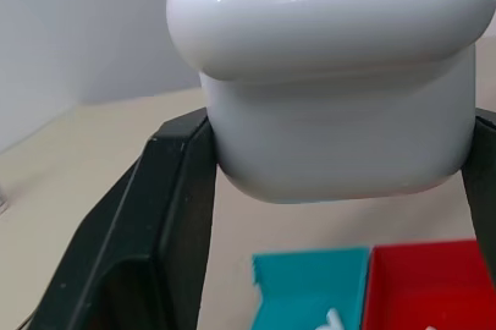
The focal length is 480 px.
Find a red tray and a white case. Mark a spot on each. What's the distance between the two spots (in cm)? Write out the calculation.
Red tray: at (422, 285), depth ~ 25.6 cm
White case: at (330, 48), depth ~ 7.0 cm
Offset across the image ~ 12.6 cm
Depth offset = 25.6 - 7.0 = 18.6 cm
Distance = sqrt(offset across the image**2 + depth offset**2) = sqrt(12.6**2 + 18.6**2) = 22.5 cm
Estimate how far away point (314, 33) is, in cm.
6.9
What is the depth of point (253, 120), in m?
0.083
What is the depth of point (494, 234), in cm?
8.1
